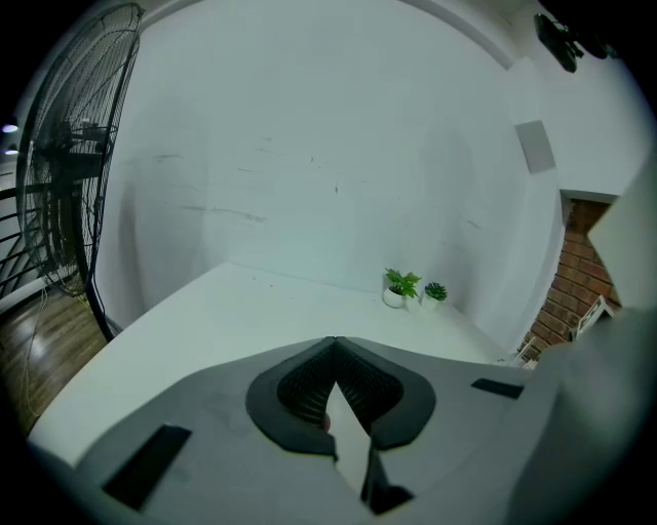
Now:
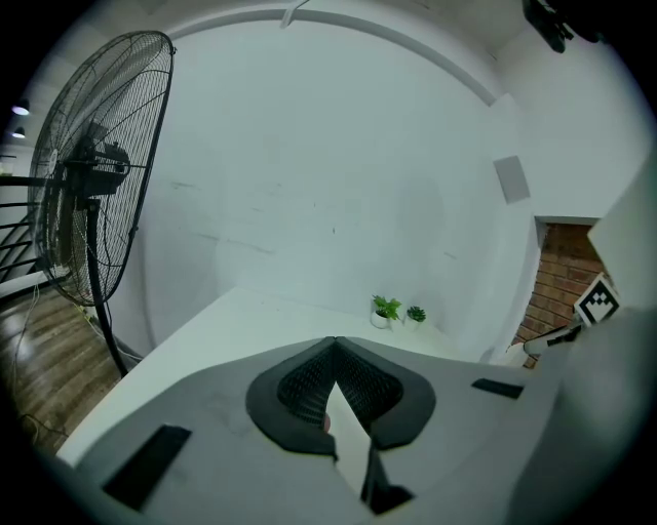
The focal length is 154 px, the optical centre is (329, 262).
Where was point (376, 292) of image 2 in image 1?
[389, 265]
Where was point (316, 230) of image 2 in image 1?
[316, 189]
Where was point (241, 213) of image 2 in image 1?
[229, 177]
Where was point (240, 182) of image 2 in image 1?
[227, 142]
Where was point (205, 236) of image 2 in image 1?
[192, 207]
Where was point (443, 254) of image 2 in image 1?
[467, 223]
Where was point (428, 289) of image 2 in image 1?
[449, 263]
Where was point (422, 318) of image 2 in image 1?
[443, 296]
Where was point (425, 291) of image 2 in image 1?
[445, 263]
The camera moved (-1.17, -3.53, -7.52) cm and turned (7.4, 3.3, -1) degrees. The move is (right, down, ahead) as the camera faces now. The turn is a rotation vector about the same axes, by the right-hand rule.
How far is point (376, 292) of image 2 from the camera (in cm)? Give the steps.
Same point in image 1: (389, 265)
Lens distortion: small
Without the rotation = (389, 265) rotated by (-7.4, -3.3, 1) degrees = (379, 286)
Parallax in y = 286 - 292 = -6 px, too small to triangulate
Depth: about 49.3 cm
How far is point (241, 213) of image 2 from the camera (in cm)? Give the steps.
Same point in image 1: (229, 177)
Lens distortion: too large to triangulate
Depth: about 40.8 cm
